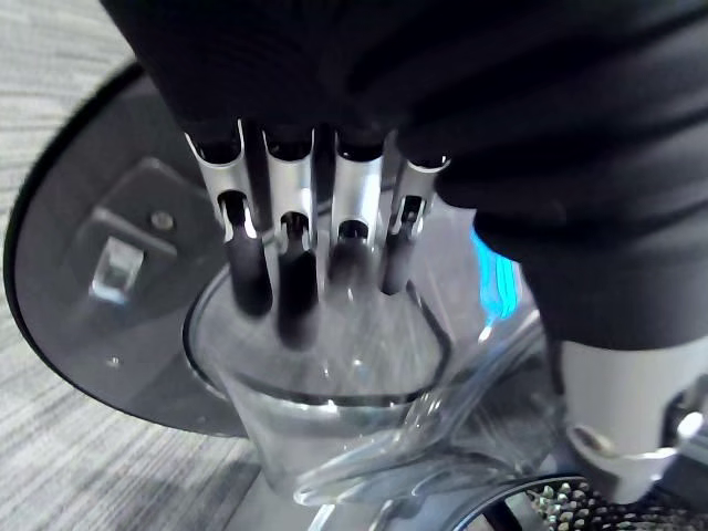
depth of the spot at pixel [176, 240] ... 0.13 m
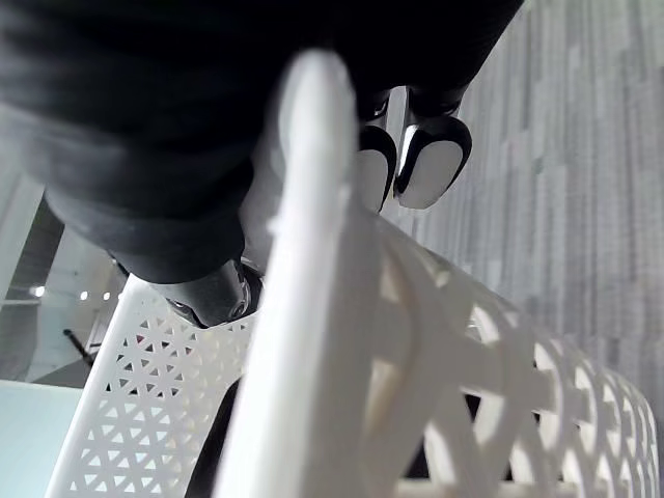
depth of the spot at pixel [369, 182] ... 0.12 m
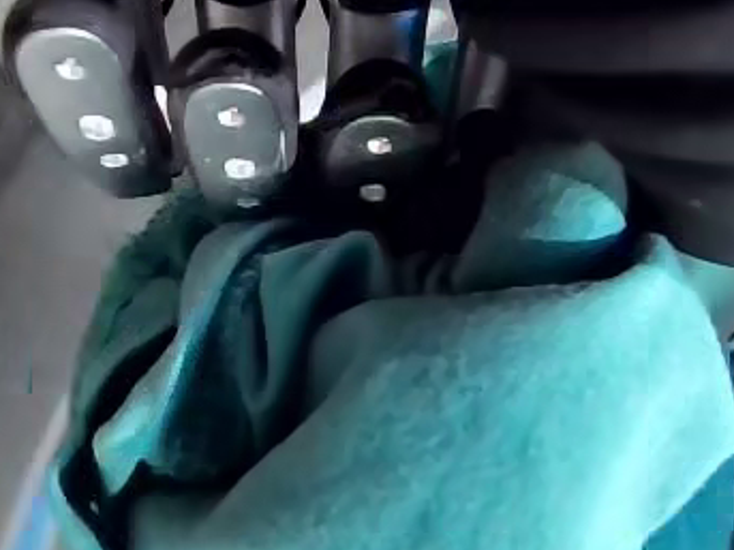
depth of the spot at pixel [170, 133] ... 0.10 m
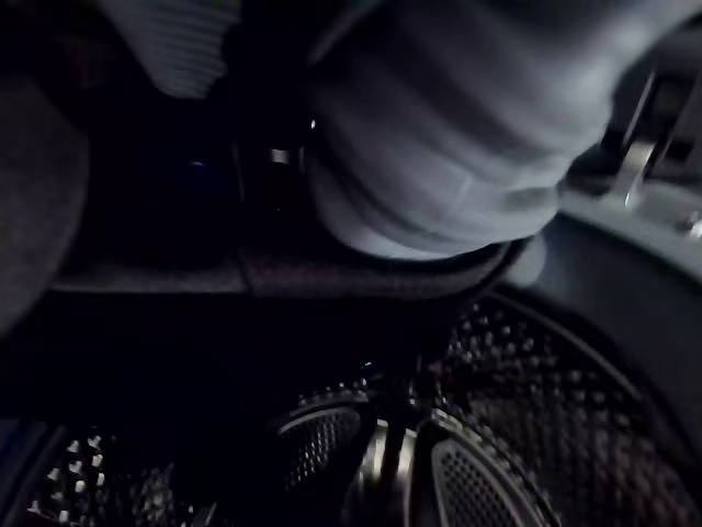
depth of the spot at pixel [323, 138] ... 0.07 m
